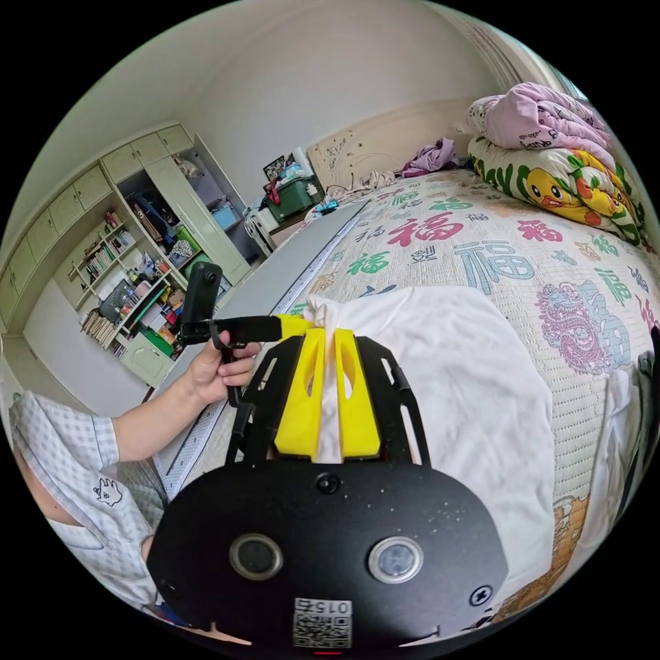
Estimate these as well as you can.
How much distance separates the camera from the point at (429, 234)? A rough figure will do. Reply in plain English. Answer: Its depth is about 54 centimetres.
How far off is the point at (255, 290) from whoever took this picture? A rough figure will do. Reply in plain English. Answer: I'd estimate 89 centimetres.
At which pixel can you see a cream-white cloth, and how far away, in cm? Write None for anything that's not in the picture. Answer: (447, 385), 25 centimetres
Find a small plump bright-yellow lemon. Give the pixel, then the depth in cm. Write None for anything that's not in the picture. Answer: None
